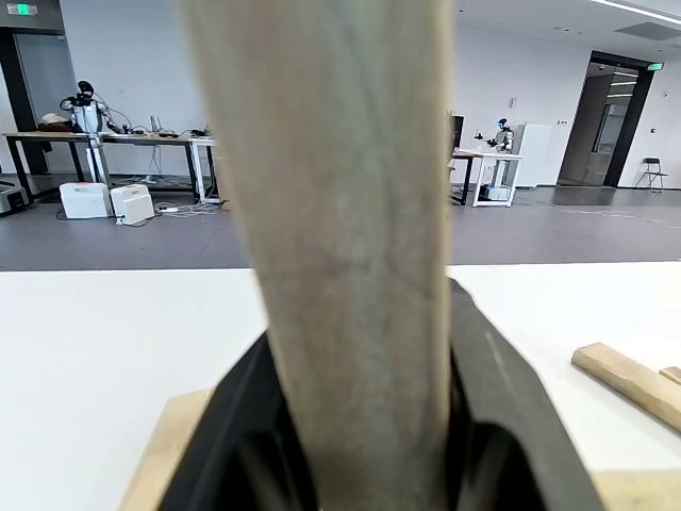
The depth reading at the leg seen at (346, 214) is 1.8 inches.
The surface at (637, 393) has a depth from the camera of 11.0 inches.
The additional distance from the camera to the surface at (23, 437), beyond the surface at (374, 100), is 6.9 inches.
